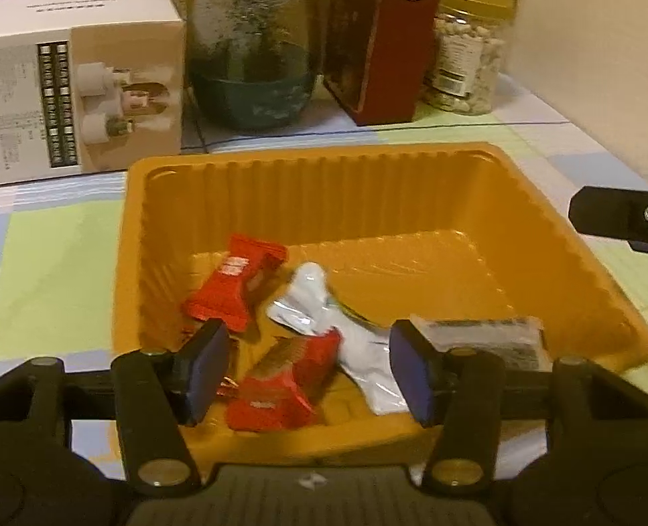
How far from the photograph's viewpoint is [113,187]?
15.06 inches

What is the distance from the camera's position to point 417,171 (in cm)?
35.5

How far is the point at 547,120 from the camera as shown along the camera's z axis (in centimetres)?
57.9

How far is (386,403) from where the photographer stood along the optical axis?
0.823 ft

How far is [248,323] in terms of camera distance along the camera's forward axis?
0.921 ft

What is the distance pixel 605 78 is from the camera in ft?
1.716

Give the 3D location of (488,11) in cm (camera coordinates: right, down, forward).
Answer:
(18.0, -26.7, 47.3)

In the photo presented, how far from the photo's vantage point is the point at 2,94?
31.1 centimetres

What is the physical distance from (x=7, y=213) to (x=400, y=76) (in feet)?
1.258

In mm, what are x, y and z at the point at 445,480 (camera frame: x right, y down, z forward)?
(17, 30, 63)

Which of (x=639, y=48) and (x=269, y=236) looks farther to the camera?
(x=639, y=48)

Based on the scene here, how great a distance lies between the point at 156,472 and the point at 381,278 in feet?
0.948

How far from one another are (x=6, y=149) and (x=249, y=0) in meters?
0.238

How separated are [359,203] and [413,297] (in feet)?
0.255

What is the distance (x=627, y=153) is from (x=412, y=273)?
0.376 m

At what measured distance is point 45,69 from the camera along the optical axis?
31.5cm

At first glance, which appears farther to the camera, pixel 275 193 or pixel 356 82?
pixel 356 82

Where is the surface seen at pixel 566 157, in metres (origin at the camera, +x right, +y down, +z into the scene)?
(0.275, -0.113, 0.512)

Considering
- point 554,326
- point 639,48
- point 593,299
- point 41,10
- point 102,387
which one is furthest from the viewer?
point 639,48

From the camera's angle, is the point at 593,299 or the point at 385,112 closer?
the point at 593,299

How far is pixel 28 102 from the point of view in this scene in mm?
325

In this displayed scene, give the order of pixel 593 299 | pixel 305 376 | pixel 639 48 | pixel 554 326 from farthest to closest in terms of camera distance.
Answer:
pixel 639 48 → pixel 554 326 → pixel 593 299 → pixel 305 376

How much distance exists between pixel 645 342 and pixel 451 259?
0.539 ft
